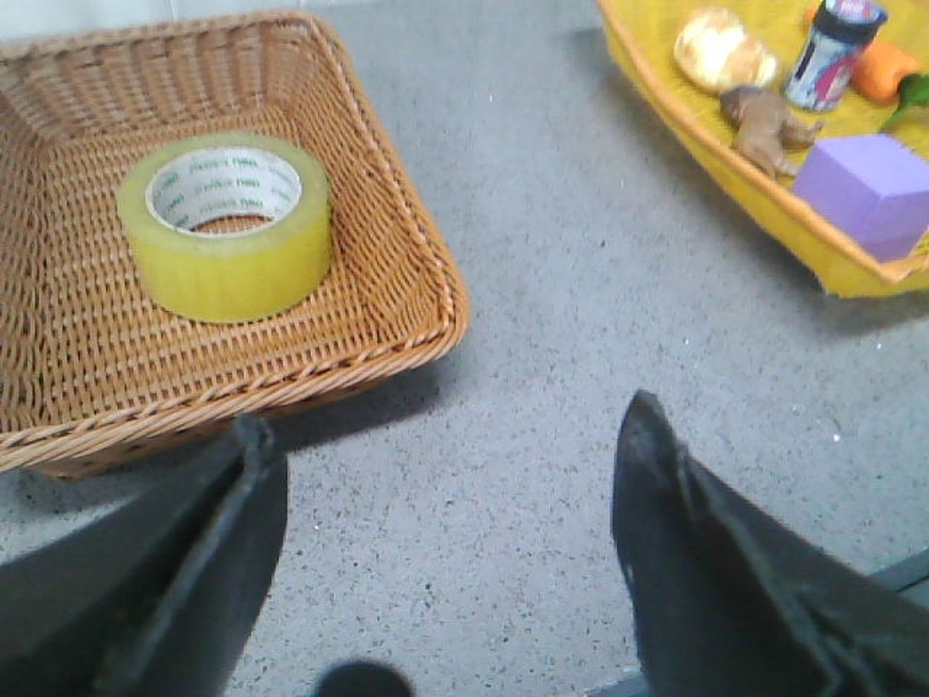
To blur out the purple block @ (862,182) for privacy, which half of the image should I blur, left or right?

right

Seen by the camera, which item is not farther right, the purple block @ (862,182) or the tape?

the tape

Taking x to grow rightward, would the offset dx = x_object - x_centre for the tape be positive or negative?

negative

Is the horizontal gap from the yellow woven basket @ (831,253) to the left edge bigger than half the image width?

yes

